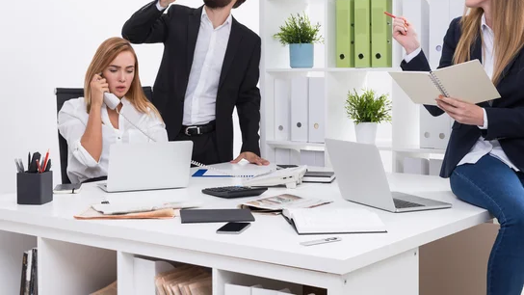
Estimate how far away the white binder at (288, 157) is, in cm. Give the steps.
Endpoints: (274, 156), (299, 156)
Actual span ~ 13.7 cm
Span in pixels = 299 - 274 = 25 px
Focal length ~ 710 px
Distance from the camera = focal length * actual span / span in pixels = 710 * 13.7 / 25 = 389.1 cm
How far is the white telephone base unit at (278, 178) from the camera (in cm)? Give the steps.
Endpoints: (242, 184), (304, 175)
Actual span ~ 21.3 cm
Span in pixels = sqrt((304 - 242)**2 + (184 - 175)**2) = 63 px
Distance from the camera = focal length * actual span / span in pixels = 710 * 21.3 / 63 = 240.0 cm
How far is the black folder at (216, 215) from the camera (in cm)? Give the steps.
Endpoints: (180, 215), (253, 216)
Actual span ~ 19.5 cm
Span in pixels = sqrt((253 - 180)**2 + (216 - 215)**2) = 73 px
Distance from the camera = focal length * actual span / span in pixels = 710 * 19.5 / 73 = 189.7 cm
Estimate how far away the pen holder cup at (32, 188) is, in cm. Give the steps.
Endpoints: (16, 187), (53, 187)
Actual span ~ 10.8 cm
Span in pixels = 53 - 16 = 37 px
Distance from the camera = focal length * actual span / span in pixels = 710 * 10.8 / 37 = 207.2 cm
